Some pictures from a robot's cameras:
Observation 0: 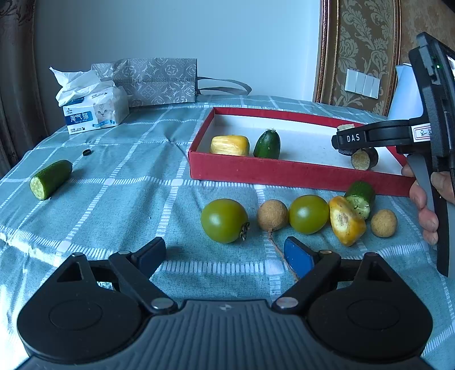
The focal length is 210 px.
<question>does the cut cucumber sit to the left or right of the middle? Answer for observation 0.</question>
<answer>right</answer>
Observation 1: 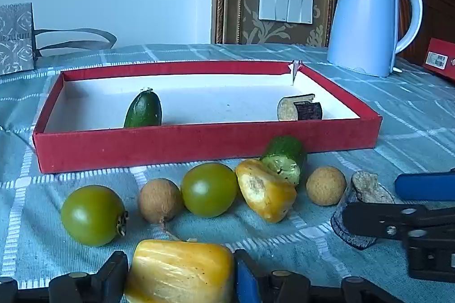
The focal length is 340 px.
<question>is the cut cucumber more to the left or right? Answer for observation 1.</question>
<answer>left</answer>
